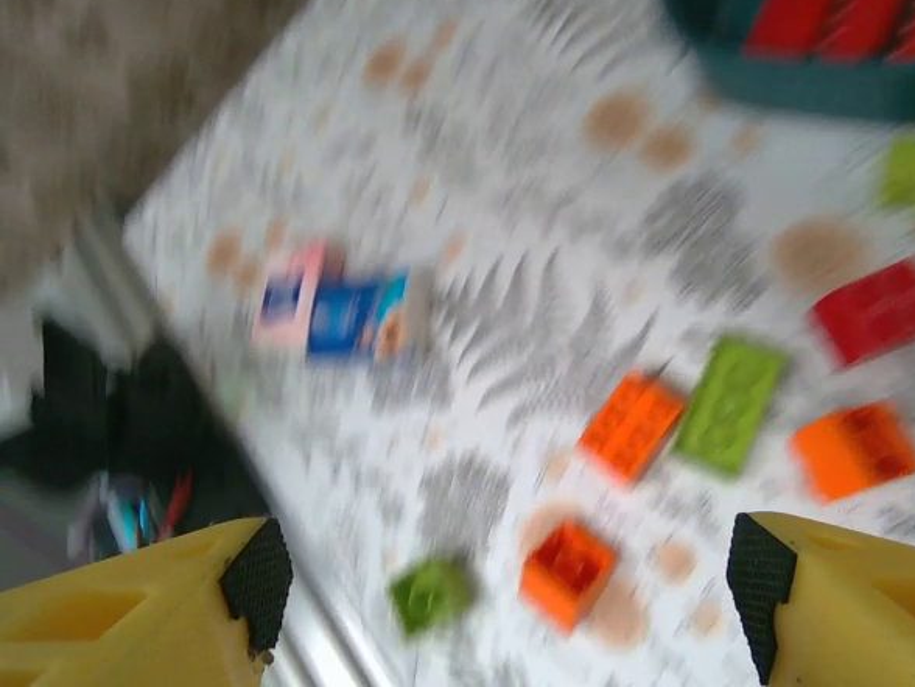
Lining my fingers up with the orange cube at pixel <568, 570> takes a sideways move of 3.1 centimeters right.
Lining my fingers up with the orange two-stud-wide brick at pixel <624, 436> takes a sideways move of 5.9 centimeters right.
Lining my fingers up with the green brick at pixel <732, 398> takes a sideways move of 10.8 centimeters right.
